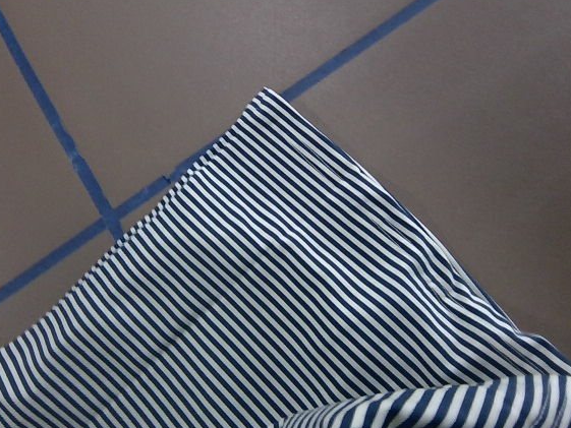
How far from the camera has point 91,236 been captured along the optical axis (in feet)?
1.09

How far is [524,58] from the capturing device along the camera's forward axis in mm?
313

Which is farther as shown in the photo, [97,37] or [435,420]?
[97,37]

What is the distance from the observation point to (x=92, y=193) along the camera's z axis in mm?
341

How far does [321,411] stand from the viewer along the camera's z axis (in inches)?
10.35

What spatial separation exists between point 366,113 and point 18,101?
0.905ft

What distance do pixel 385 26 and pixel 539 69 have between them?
0.353ft

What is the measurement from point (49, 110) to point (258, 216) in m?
0.20

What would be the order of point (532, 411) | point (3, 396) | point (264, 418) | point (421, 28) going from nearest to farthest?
point (532, 411), point (264, 418), point (3, 396), point (421, 28)

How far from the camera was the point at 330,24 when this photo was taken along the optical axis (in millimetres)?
346

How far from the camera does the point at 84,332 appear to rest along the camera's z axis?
0.30 m

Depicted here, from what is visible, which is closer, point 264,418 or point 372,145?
point 264,418

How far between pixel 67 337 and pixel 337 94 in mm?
242

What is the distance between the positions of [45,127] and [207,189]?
5.90 inches

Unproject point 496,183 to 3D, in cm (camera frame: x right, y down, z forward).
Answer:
(13.1, -1.9, 29.3)

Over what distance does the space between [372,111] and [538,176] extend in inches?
4.43

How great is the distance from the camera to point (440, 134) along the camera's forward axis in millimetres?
308

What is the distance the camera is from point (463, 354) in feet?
0.86

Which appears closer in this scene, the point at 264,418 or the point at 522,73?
the point at 264,418

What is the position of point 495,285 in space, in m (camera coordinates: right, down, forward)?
(0.123, 0.042, 0.277)

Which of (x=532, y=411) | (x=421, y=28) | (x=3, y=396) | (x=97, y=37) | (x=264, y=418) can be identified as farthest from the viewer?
(x=97, y=37)

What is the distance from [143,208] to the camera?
12.99 inches

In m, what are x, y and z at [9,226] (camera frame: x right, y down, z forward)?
(-0.202, 0.009, 0.345)
